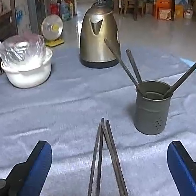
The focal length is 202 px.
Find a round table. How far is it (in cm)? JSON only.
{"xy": [49, 116], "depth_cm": 51.6}
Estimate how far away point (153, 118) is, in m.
0.426
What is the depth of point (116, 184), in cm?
34.6
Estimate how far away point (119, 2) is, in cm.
444.8
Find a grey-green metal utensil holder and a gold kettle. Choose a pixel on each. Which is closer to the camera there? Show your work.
Grey-green metal utensil holder: at (152, 108), depth ~ 41.2 cm
Gold kettle: at (98, 40), depth ~ 69.6 cm
Comparison: 41.2 < 69.6
Closer: grey-green metal utensil holder
